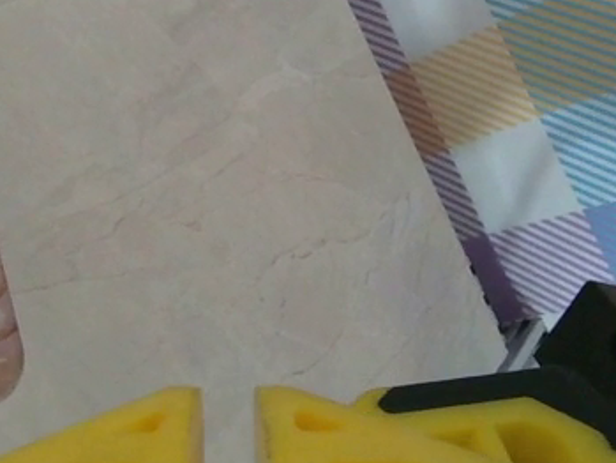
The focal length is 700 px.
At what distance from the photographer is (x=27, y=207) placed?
0.317 metres

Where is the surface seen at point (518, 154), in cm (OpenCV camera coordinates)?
(18.4, -6.9, 63.3)

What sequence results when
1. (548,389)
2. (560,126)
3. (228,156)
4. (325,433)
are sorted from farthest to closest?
(560,126)
(228,156)
(548,389)
(325,433)

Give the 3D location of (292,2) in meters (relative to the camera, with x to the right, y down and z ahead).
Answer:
(-0.012, -0.173, 0.515)

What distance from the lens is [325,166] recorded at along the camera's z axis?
496 mm

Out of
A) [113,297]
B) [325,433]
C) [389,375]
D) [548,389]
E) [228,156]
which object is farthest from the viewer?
[389,375]

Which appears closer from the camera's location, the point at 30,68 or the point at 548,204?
the point at 30,68

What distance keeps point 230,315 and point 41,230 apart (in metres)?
0.123

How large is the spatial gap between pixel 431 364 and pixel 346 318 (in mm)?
96

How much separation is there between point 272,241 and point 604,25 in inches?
12.79

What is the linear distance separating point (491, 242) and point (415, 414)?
1.901 ft

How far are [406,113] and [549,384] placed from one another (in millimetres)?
561

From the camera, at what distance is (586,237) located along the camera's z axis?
24.87 inches

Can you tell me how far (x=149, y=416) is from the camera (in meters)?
0.082

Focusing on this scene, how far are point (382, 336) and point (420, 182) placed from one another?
150mm

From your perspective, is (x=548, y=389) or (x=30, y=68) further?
(x=30, y=68)

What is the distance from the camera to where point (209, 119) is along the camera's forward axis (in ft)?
1.380

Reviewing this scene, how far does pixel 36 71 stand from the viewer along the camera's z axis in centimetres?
33.5

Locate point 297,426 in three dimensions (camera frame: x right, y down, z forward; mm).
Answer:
(-1, 22, 80)

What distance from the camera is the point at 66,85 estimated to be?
347 millimetres

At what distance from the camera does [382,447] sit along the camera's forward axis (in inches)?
2.98

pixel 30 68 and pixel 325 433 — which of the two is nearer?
pixel 325 433

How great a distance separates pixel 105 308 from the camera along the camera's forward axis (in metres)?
0.338
